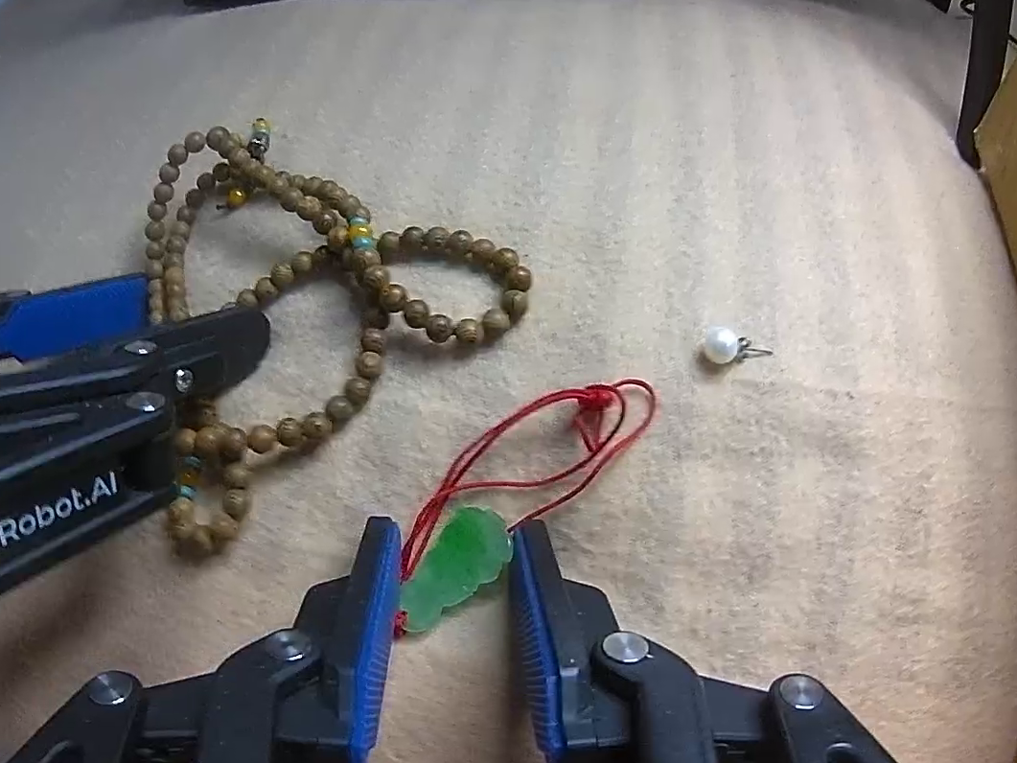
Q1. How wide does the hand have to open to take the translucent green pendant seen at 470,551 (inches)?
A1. About 0.5 in across.

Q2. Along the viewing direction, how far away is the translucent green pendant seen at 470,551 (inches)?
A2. The depth is 4.7 in.

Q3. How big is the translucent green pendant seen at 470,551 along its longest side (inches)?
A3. Probably 1.2 in.

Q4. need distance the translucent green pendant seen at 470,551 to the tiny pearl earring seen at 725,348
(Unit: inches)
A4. Just about 2.9 in.

